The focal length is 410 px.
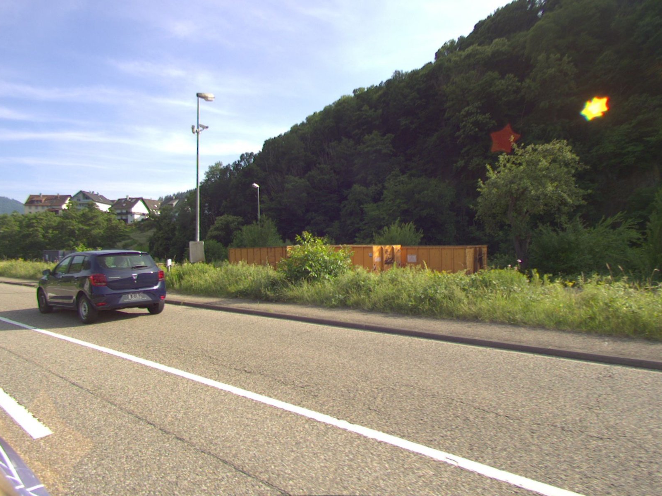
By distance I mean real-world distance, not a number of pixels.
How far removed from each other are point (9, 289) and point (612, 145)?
84365 mm

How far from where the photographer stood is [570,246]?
71.8 ft

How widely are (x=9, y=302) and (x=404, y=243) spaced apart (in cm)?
2282

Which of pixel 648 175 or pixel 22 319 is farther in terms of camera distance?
pixel 648 175

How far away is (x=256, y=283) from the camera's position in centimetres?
1164

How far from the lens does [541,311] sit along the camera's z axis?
7238mm

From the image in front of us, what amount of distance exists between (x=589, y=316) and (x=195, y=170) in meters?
15.4

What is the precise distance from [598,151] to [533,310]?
79.6 m

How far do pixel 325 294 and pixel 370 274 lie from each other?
119 cm

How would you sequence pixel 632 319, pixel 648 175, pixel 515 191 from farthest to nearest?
pixel 648 175, pixel 515 191, pixel 632 319

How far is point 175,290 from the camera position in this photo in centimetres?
826

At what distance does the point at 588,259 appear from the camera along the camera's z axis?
2211 centimetres

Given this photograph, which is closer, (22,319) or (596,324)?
(596,324)

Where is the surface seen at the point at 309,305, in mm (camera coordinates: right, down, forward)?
(-521, 1344, 9874)

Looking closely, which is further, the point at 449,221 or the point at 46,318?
the point at 449,221

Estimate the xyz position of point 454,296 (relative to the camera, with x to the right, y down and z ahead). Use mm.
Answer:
(2454, 951, 8257)

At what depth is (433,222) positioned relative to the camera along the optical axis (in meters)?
79.8

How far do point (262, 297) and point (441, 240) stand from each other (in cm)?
7020

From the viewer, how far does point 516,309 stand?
7322mm

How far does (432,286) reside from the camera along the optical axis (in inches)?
326

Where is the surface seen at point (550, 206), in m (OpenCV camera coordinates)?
(13.11, -2.43, 24.71)

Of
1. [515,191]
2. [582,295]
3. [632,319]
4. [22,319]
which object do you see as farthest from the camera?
[515,191]

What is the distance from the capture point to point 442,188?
77.4 metres
